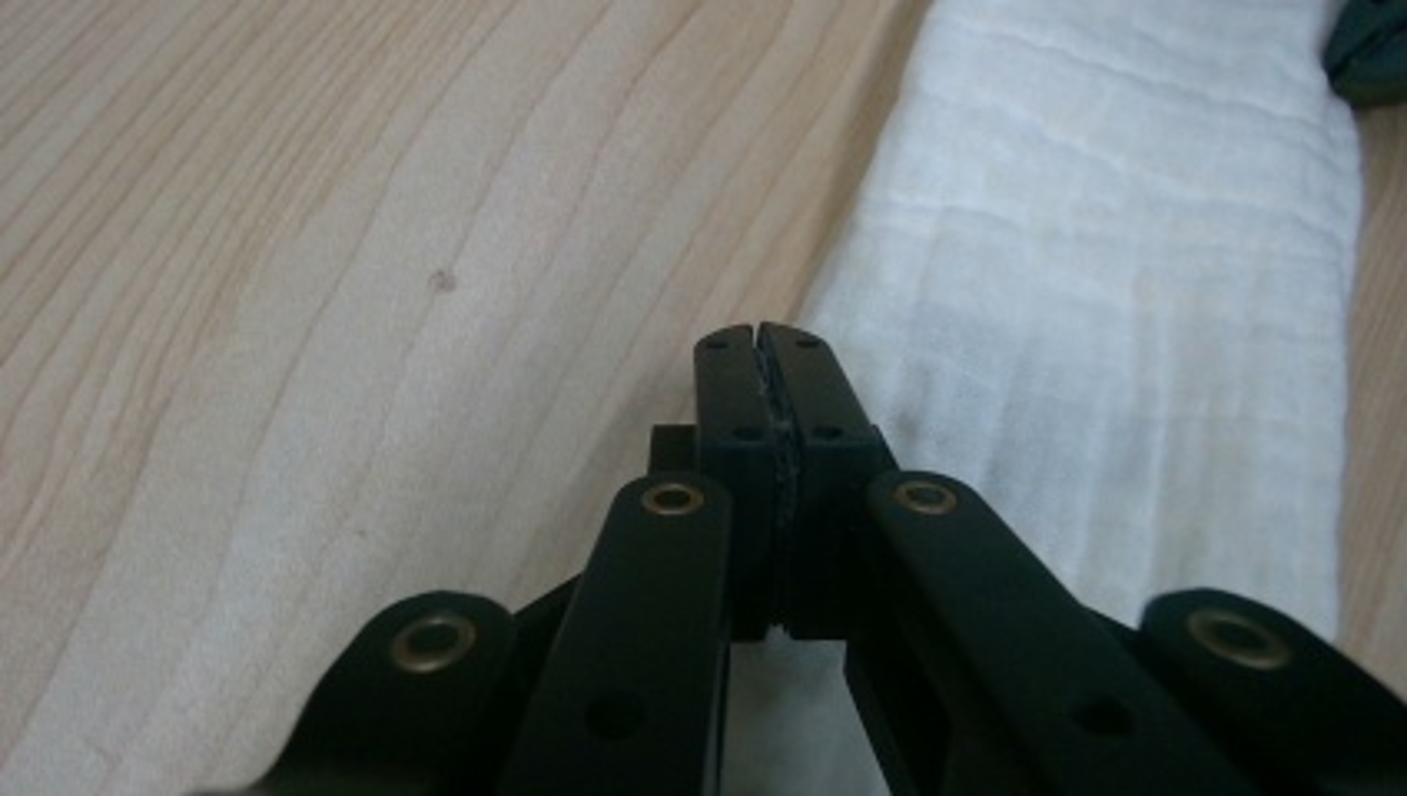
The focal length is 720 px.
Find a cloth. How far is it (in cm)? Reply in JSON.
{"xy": [1076, 306], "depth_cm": 12.1}
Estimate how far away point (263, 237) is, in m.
0.117
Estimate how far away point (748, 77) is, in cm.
13.0
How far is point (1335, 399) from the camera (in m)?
0.119
